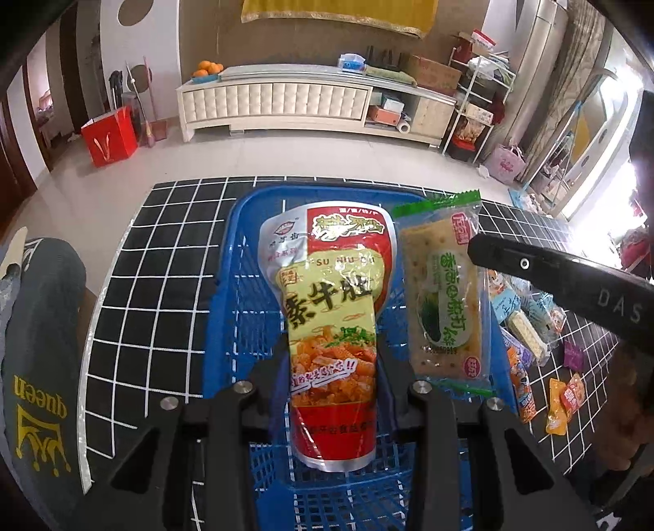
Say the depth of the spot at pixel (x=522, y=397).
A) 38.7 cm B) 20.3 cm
B)

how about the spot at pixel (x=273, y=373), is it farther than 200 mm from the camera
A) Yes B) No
B)

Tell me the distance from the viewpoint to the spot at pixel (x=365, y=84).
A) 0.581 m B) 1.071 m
B)

